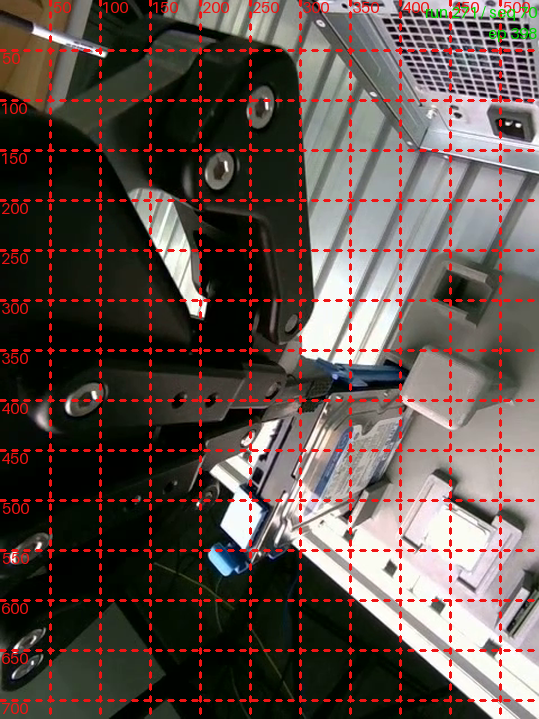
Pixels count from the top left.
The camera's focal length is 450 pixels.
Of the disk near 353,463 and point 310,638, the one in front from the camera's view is the disk near 353,463.
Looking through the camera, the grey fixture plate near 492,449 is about 0.29 metres away.
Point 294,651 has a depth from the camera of 1.04 metres.
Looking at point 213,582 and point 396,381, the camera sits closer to point 396,381.
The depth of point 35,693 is 1.32 metres.
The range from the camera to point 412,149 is 0.34 metres.
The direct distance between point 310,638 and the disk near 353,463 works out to 1.24 metres.
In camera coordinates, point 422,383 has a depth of 0.19 metres.
